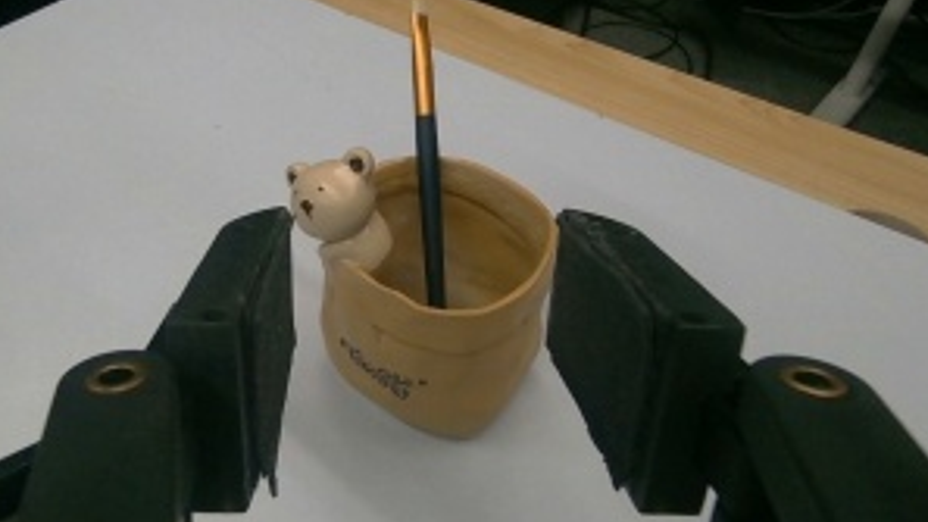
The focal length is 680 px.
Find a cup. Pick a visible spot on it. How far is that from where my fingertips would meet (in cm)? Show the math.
Where the fingertips would meet: pixel (424, 289), depth ≈ 11.2 cm
Cup: pixel (432, 361), depth ≈ 21.7 cm
Forward = object depth - fingertip depth = 21.7 - 11.2 = 10.5 cm
Right of the fingertips ≈ 1.1 cm
Down from the fingertips ≈ 2.9 cm
Total distance = √(forward² + right² + down²) = √(10.5² + 1.1² + 2.9²) = 10.9 cm
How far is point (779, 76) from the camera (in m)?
1.569
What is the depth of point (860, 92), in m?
1.439
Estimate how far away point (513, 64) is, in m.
0.462
